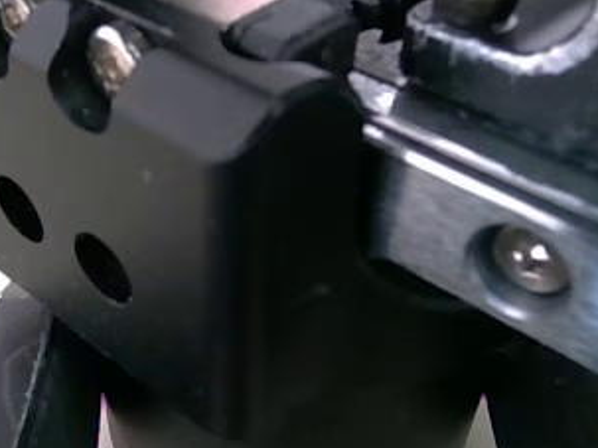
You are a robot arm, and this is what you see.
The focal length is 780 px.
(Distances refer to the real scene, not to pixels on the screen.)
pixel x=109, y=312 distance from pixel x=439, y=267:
1.0 in
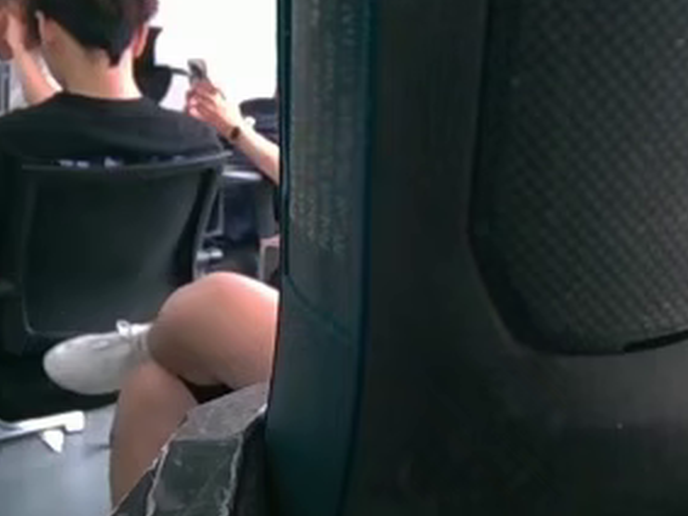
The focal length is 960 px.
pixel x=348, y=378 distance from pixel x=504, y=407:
0.4 in
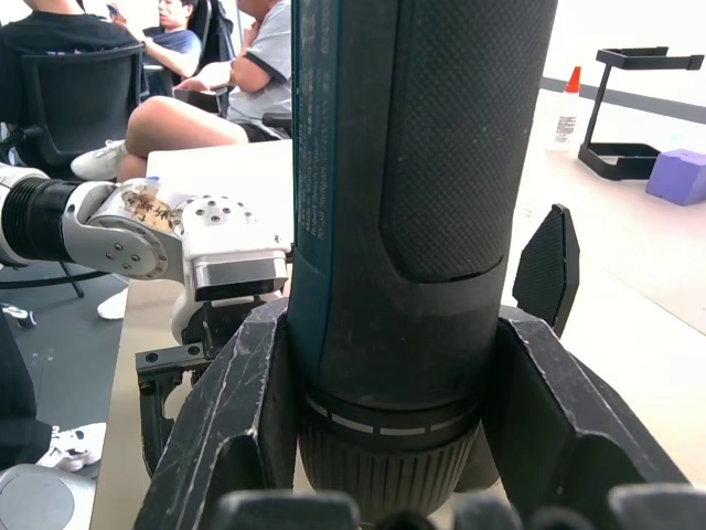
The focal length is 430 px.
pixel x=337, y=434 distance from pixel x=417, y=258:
1.4 in
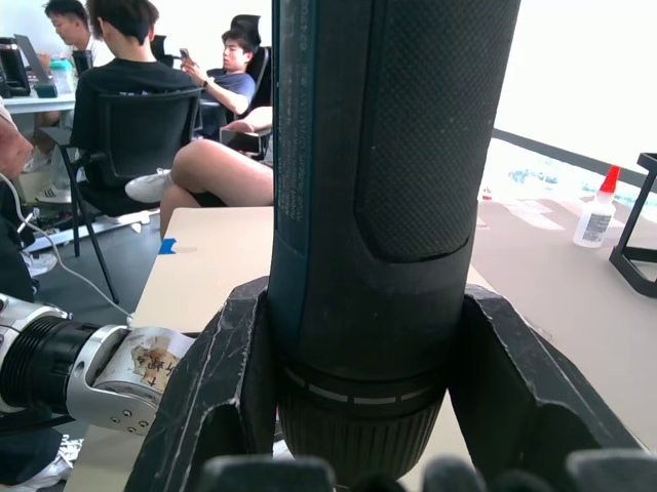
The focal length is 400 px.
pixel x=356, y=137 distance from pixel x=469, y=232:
1.0 in
